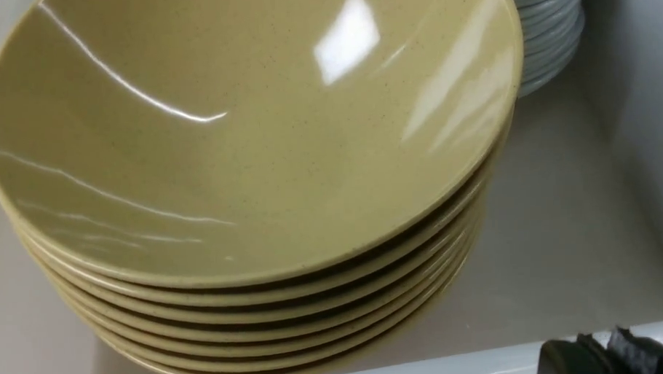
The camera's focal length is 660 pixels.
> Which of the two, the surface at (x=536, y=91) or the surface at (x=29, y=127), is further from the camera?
the surface at (x=536, y=91)
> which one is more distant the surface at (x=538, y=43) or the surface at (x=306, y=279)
the surface at (x=538, y=43)
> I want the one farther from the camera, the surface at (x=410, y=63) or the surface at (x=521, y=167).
The surface at (x=521, y=167) lies farther out.
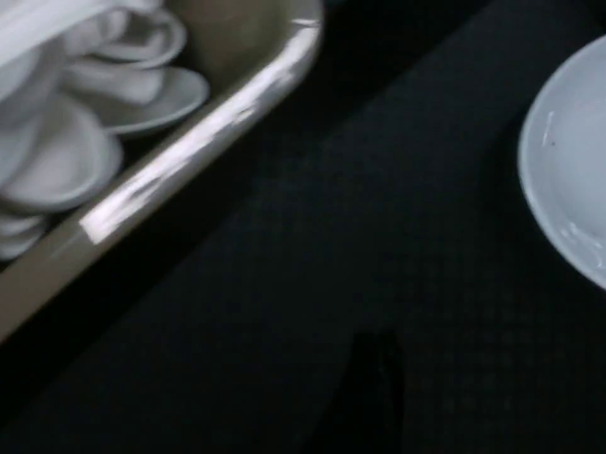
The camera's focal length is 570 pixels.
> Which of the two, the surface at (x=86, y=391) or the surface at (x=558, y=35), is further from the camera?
the surface at (x=558, y=35)
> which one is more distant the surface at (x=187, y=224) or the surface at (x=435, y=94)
the surface at (x=435, y=94)
